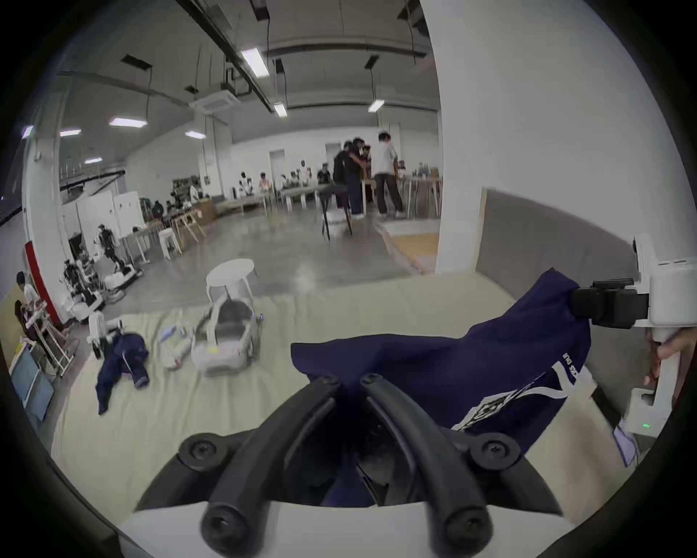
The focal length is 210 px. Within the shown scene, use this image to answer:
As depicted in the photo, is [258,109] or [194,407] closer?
[194,407]

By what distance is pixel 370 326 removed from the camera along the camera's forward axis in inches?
23.02

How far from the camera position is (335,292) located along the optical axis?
760mm

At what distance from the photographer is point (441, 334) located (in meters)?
0.53

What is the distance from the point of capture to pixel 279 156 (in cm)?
531.6

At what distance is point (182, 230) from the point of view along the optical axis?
344.7 cm

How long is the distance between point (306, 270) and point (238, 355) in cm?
173.6

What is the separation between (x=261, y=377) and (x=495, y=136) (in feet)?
3.88

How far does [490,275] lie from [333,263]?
1.68 meters

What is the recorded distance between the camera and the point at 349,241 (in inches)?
111.64

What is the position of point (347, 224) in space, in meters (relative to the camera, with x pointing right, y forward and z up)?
(-0.023, 2.862, 0.784)

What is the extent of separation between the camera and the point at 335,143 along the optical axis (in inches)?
210.04

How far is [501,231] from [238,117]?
7.60 metres

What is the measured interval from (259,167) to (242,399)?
6.72 meters

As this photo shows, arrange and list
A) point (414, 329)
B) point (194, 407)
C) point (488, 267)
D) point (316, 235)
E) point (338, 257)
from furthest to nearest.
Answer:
1. point (316, 235)
2. point (338, 257)
3. point (488, 267)
4. point (414, 329)
5. point (194, 407)

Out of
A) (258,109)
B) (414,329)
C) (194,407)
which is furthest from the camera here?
(258,109)

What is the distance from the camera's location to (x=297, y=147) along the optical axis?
17.285 feet

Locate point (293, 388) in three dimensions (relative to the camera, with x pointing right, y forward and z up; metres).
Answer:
(-0.124, 0.414, -0.245)

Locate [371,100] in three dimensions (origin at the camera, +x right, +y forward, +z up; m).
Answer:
(0.718, 4.804, 5.596)

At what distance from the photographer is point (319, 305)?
695 mm

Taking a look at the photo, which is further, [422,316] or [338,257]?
[338,257]

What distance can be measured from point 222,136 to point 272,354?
24.726 feet
